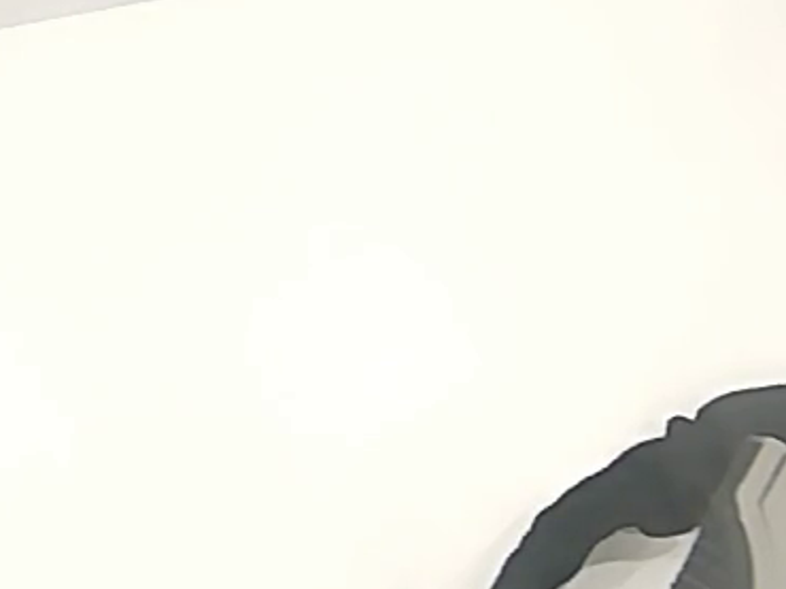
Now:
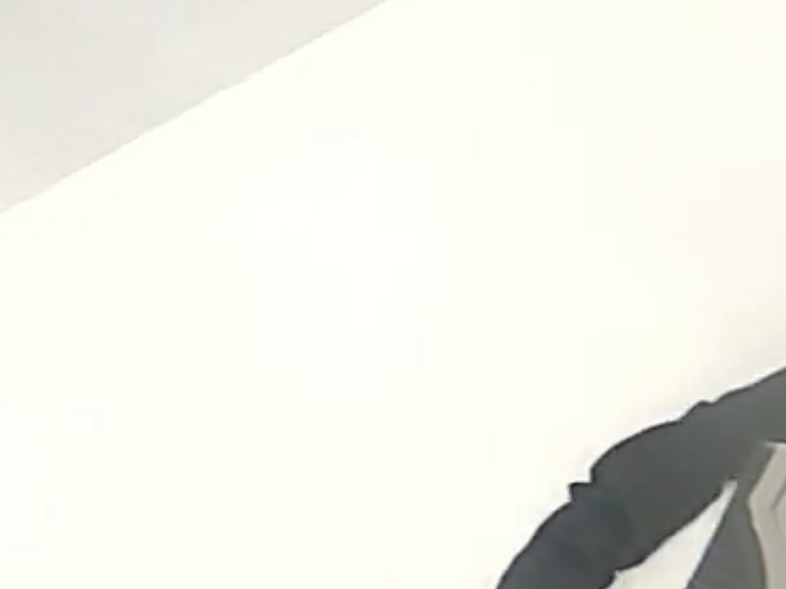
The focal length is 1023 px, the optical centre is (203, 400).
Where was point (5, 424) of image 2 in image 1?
[64, 202]
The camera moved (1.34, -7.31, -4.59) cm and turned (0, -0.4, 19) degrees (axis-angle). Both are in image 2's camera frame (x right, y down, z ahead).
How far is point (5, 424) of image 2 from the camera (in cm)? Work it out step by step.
Same point in image 1: (64, 202)
Lens distortion: small
Corrected for the turn = (64, 202) rotated by (0, 0.4, -19) degrees = (14, 257)
Shift in y = 257 - 424 = -167 px
Pixels from centre = 257 - 400 = -143 px
Depth = (focal length * move down - pixels from centre * move ahead) / shift = (1023 * (-7.31) - (-143) * (-4.59)) / (-167) = (-7478.13 - 656.37) / (-167) = -8134.5 / (-167) = 48.7 cm
